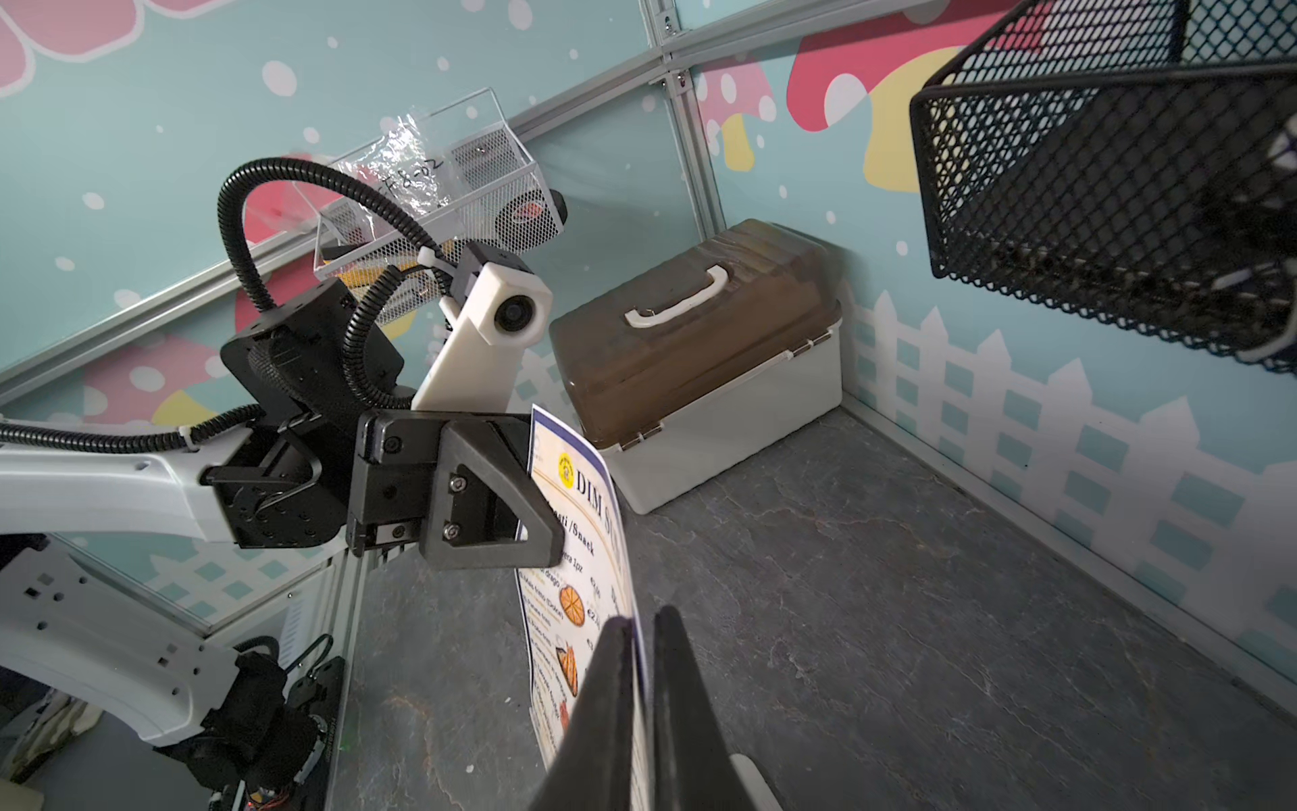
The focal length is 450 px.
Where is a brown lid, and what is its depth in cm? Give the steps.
Pixel: (740, 299)
Endpoints: (568, 393), (827, 257)
Span in pixels = √((827 - 568)² + (393 - 257)²) = 293 px
True span ≈ 31.1 cm
Distance = focal length × true span / span in pixels = 450 × 31.1 / 293 = 47.8 cm
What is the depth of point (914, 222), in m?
0.427
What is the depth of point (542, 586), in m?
0.189
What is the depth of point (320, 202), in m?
0.521
